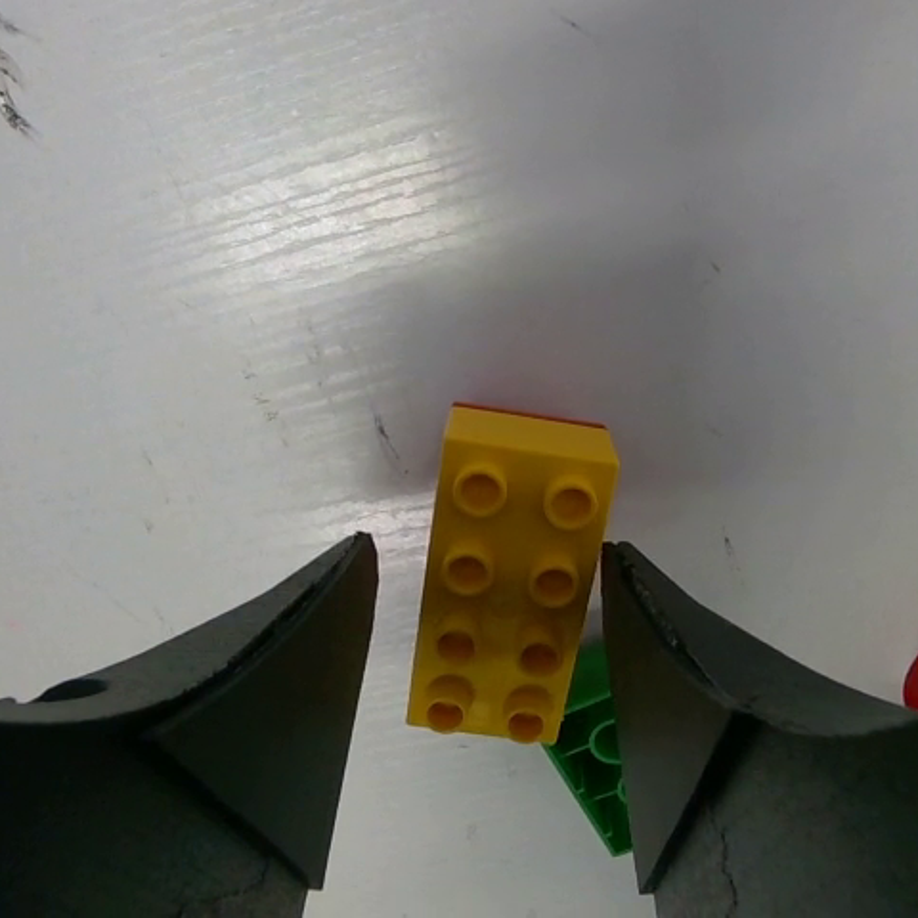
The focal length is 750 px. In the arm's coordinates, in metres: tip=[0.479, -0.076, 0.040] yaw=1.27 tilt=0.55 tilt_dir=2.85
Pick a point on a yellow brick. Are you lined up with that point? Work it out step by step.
Yellow brick: at (519, 576)
Going straight down, the gripper lands at: (486, 552)
Gap right in the image ~ 0.007 m
Gap up in the image ~ 0.000 m
Image right, in the arm's axes = (cos(yaw), sin(yaw)) = (cos(1.27), sin(1.27)) = (0.296, 0.955)
Image up, in the arm's axes = (-sin(yaw), cos(yaw)) = (-0.955, 0.296)
Move = gap right * image right + gap up * image up = 0.007 * (0.296, 0.955) + 0.000 * (-0.955, 0.296) = (0.002, 0.007) m
Target = tip + move = (0.479, -0.076) + (0.002, 0.007) = (0.481, -0.069) m
Distance to move = sqrt(0.002**2 + 0.007**2) = 0.007 m
Lined up (within 0.02 m)? 0.007 < 0.02, so yes
